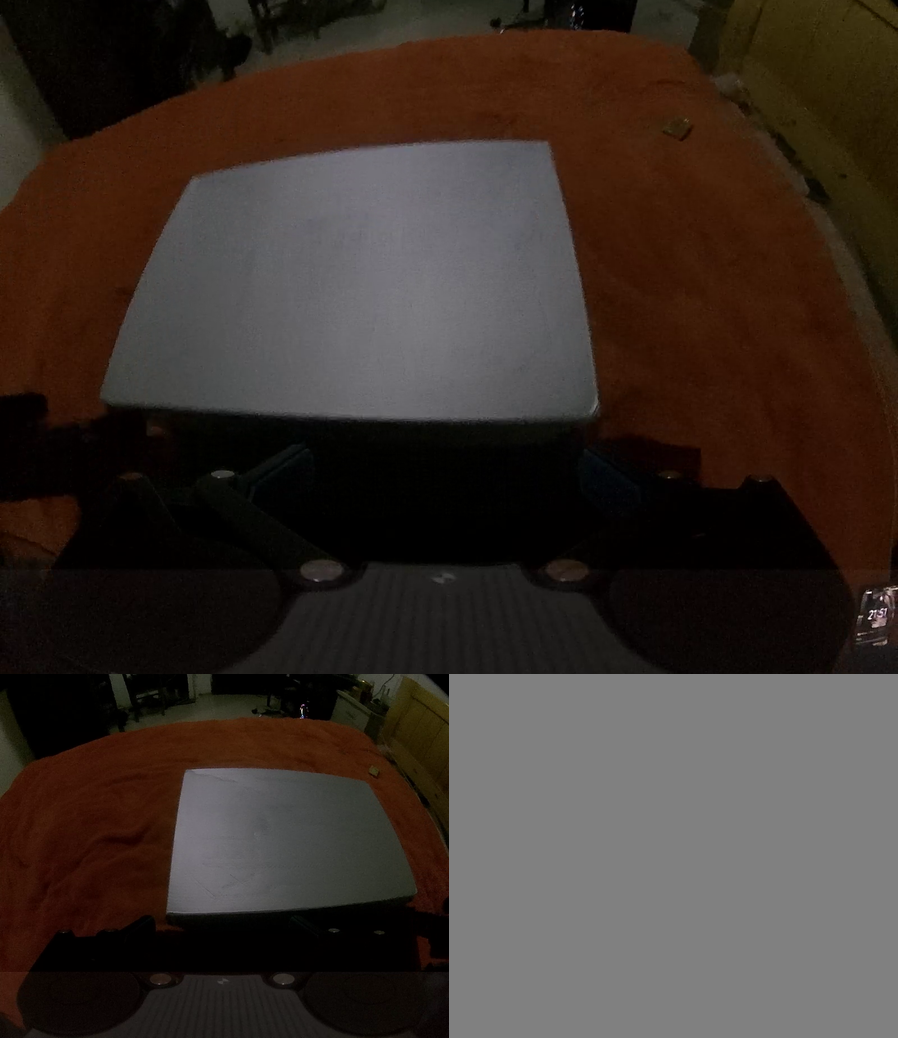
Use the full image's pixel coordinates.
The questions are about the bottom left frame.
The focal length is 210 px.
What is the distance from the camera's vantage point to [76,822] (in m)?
0.464

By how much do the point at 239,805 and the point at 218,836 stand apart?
0.068 metres

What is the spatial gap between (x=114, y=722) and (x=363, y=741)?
7.227ft

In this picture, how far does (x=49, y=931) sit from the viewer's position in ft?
1.060

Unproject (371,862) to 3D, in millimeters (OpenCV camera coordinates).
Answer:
(226, -11, 255)

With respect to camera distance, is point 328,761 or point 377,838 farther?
point 328,761

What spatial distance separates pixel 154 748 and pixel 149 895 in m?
0.556

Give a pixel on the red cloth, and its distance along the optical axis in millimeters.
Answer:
[83, 828], 452 millimeters

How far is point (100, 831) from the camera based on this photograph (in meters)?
0.446

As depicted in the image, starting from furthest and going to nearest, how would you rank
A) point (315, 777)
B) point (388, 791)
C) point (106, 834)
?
point (388, 791)
point (106, 834)
point (315, 777)

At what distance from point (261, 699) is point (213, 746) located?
101.44 inches

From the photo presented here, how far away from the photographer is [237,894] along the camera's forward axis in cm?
25.0

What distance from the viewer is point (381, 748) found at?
0.702m

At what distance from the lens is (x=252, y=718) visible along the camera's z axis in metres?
0.736

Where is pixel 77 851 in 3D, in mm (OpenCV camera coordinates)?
(-349, -44, 419)

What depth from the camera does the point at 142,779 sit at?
1.753 ft

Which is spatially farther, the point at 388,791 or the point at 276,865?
the point at 388,791

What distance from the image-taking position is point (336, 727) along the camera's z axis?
2.396 feet
